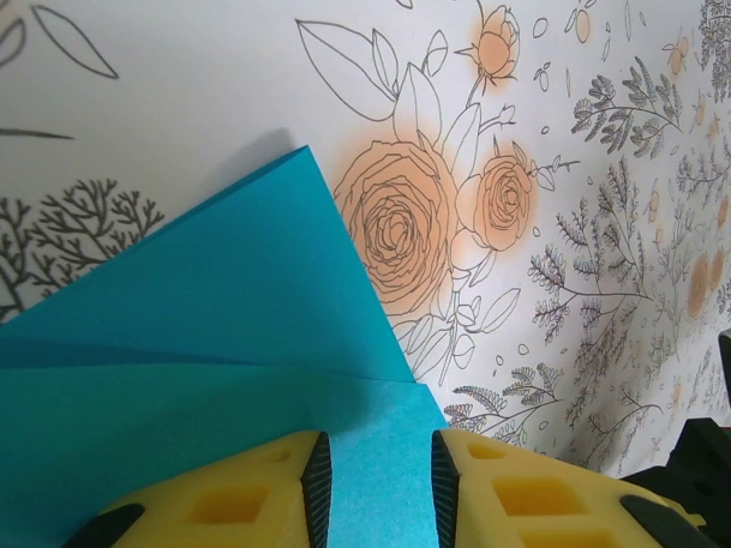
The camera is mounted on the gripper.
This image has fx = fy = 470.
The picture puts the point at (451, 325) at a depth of 12.0 centimetres.
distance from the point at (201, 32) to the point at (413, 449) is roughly 9.5 centimetres
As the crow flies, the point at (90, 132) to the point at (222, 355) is 3.7 centimetres.
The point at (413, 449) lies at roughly 11.1 centimetres from the camera.
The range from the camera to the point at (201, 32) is 7.0 centimetres.
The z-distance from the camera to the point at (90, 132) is 6.2 centimetres.
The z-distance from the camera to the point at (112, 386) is 6.5 centimetres.
